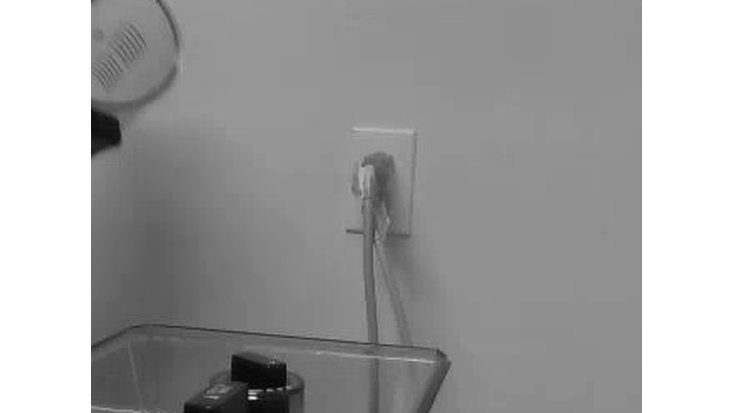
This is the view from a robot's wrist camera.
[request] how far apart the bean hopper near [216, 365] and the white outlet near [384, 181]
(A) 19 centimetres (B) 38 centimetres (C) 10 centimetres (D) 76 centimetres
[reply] D
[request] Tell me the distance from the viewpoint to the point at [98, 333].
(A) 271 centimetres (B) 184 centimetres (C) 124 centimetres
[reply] C
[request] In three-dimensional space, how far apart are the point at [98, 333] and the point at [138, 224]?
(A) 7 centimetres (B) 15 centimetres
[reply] B
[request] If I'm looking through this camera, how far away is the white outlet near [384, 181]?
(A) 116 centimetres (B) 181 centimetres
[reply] A
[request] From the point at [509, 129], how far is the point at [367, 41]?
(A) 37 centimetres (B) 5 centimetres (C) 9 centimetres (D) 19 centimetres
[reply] D
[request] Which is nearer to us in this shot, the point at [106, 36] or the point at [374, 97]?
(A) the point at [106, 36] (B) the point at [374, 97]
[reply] A
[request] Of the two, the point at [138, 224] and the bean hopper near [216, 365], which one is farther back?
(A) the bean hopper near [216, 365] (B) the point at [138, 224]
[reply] B
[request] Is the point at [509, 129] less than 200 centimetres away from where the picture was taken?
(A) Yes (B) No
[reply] A
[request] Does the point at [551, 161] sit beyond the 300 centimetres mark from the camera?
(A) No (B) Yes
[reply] A
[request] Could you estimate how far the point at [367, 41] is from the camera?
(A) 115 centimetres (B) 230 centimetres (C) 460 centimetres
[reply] A
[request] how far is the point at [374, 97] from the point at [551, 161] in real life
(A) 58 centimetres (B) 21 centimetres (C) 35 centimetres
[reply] B
